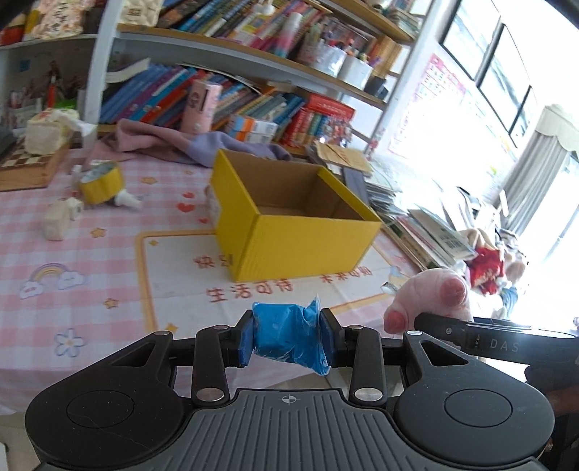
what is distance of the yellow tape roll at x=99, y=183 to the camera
Around 35.3 centimetres

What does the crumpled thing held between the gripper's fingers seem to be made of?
It seems to be made of thin, shiny plastic.

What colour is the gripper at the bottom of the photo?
Black

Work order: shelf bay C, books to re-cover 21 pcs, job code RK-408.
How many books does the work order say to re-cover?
The work order says to re-cover 21 pcs.

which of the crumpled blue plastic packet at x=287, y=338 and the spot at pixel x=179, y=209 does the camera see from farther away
The spot at pixel x=179, y=209

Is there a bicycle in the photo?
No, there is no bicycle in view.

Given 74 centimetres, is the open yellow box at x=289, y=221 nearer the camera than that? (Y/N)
Y

